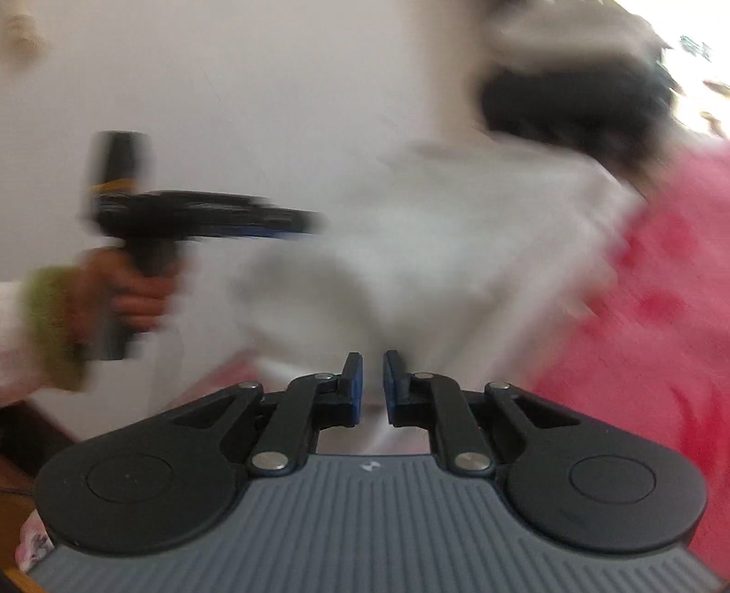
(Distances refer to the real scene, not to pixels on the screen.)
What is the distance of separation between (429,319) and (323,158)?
3.146 ft

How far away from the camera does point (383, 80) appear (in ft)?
3.317

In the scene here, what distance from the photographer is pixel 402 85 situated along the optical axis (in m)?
1.046

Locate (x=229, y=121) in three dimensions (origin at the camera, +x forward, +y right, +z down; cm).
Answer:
(84.0, -39.2, -49.6)

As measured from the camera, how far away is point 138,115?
69.6cm

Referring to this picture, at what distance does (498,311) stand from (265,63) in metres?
1.013

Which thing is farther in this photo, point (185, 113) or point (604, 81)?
point (185, 113)

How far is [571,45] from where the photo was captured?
0.261 metres

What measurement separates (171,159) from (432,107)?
91.6cm

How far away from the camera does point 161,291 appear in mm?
258

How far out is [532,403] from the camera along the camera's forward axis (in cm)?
7.9

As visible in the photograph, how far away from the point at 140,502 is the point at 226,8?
113.6cm

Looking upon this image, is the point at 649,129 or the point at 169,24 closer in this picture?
the point at 649,129

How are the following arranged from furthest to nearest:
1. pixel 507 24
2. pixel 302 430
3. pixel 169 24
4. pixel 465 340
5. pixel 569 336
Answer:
1. pixel 169 24
2. pixel 507 24
3. pixel 569 336
4. pixel 465 340
5. pixel 302 430

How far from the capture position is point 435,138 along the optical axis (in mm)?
1173

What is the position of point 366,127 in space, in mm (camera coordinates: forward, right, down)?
(1049, 4, -563)

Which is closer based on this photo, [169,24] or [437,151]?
[437,151]

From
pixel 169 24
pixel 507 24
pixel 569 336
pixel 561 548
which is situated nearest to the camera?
pixel 561 548

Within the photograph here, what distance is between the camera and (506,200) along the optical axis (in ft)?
0.728

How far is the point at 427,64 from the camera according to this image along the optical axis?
1046mm

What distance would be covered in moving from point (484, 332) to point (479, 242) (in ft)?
0.202

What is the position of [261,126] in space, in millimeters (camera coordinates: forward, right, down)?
(894, -308, -499)

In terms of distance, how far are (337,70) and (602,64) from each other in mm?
906
